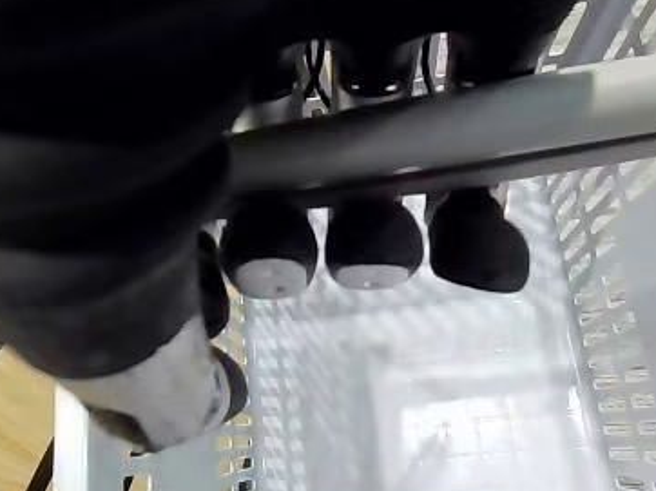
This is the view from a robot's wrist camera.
Guess how far the surface at (x=120, y=484) is from the lens.
(A) 7 inches
(B) 5 inches
(C) 3 inches
(D) 2 inches
(A) 7 inches
Guess how far the surface at (x=287, y=171) is from the lens.
(A) 6 inches
(B) 3 inches
(B) 3 inches
Guess how far the surface at (x=463, y=464) is from the lens.
(A) 6 inches
(B) 13 inches
(B) 13 inches
Guess how far the surface at (x=569, y=484) is from the lens.
(A) 26 inches
(B) 13 inches
(C) 55 inches
(D) 6 inches
(B) 13 inches
